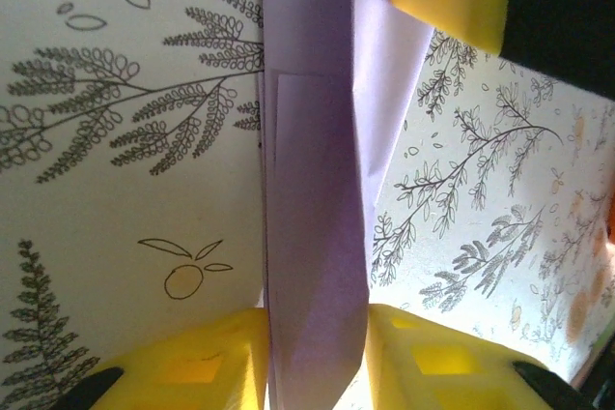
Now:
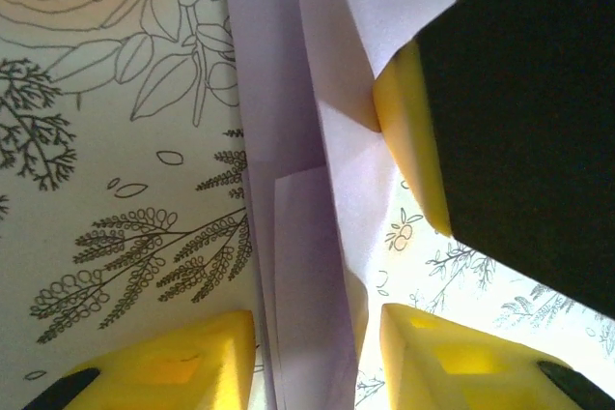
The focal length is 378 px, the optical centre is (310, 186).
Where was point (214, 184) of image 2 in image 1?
[184, 42]
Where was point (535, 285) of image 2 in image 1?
[490, 232]
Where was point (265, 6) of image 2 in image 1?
out of view
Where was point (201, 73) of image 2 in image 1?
out of view
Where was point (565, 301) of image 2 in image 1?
[515, 253]
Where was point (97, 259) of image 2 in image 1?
[40, 96]
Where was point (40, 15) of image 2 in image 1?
out of view
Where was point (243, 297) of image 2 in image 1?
[208, 180]
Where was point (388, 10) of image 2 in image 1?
out of view
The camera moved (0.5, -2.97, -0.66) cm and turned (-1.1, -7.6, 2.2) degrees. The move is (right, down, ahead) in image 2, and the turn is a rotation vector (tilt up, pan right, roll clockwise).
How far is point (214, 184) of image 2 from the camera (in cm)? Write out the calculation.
Match in image 1: (184, 42)
Lens distortion: small
Without the rotation = (184, 42) rotated by (1.1, 7.6, -2.2) degrees = (232, 43)
Shift in y = 43 − 184 = -141 px
Pixels from centre = 43 − 186 = -143 px
Depth = (focal length × move down − pixels from centre × move ahead) ÷ shift = (378 × (-2.97) − (-143) × (-0.66)) ÷ (-141) = (-1122.66 − 94.38) ÷ (-141) = -1217.04 ÷ (-141) = 8.6 cm
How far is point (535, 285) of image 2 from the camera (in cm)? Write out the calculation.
Match in image 1: (490, 232)
Lens distortion: small
Without the rotation = (490, 232) rotated by (1.1, 7.6, -2.2) degrees = (557, 219)
Shift in y = 219 − 285 = -66 px
Pixels from centre = 219 − 186 = 33 px
Depth = (focal length × move down − pixels from centre × move ahead) ÷ shift = (378 × (-2.97) − 33 × (-0.66)) ÷ (-66) = (-1122.66 − (-21.78)) ÷ (-66) = -1100.88 ÷ (-66) = 16.7 cm
